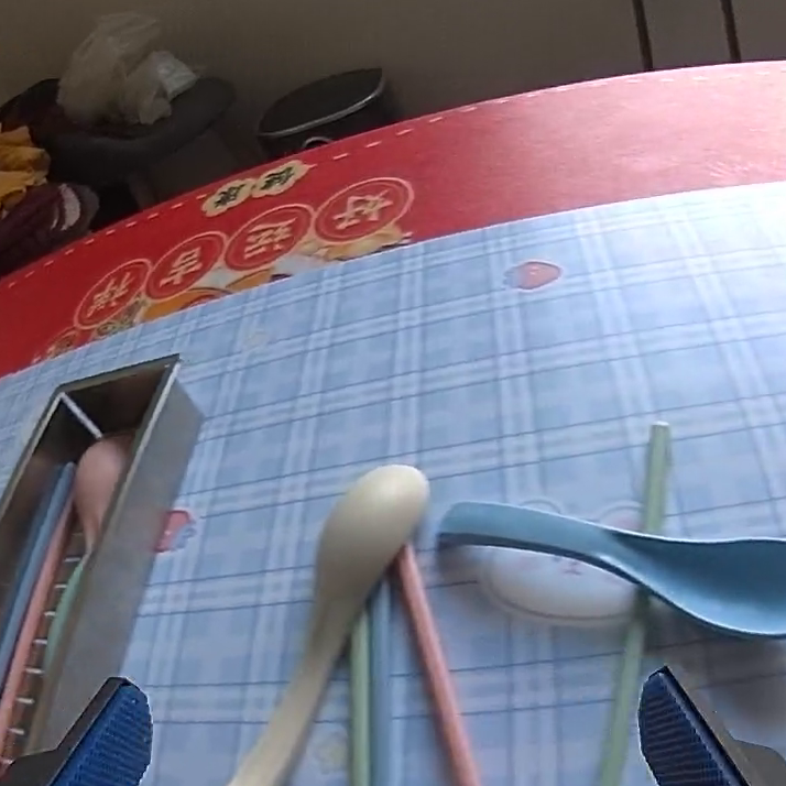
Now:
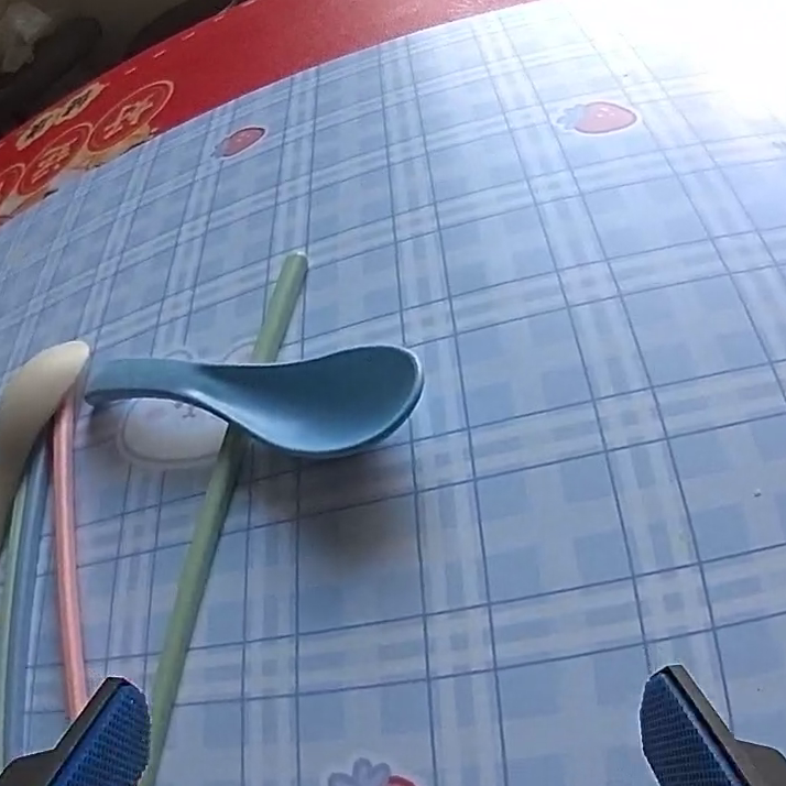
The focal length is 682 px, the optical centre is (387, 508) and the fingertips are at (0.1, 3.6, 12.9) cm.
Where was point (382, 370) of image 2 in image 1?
out of view
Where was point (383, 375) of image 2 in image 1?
out of view
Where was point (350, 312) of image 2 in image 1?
[723, 493]
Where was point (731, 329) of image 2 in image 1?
out of view
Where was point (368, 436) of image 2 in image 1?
out of view
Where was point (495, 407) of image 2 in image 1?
out of view
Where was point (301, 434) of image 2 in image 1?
[737, 616]
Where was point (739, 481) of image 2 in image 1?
out of view
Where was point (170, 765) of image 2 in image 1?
out of view
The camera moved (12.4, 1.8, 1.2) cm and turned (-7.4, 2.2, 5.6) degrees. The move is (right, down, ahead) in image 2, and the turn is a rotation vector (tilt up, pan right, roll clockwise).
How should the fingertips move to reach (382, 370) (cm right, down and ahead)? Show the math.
Match in image 1: out of view, so can't triangulate
Depth by eye: about 17.8 cm
Right of the camera = (x - centre x) * depth / focal length = (382 - 387) * 17.8 / 682 = -0.1 cm
Down from the camera = (y - centre y) * depth / focal length = (370 - 508) * 17.8 / 682 = -3.6 cm
From the fingertips = (right, down, depth) - fingertips = (-0.1, -3.6, 17.8) - (0.1, 3.6, 12.9) = (-0.2, -7.2, 4.9) cm
Would closing now pinch that exact spot? no
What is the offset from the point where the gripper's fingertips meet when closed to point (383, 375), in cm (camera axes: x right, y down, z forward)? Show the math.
Match in image 1: out of view, so can't triangulate
Depth by eye: about 17.8 cm
Right of the camera = (x - centre x) * depth / focal length = (383 - 387) * 17.8 / 682 = -0.1 cm
Down from the camera = (y - centre y) * depth / focal length = (375 - 508) * 17.8 / 682 = -3.5 cm
From the fingertips = (right, down, depth) - fingertips = (-0.1, -3.5, 17.8) - (0.1, 3.6, 12.9) = (-0.2, -7.1, 4.9) cm
Would closing now pinch that exact spot? no
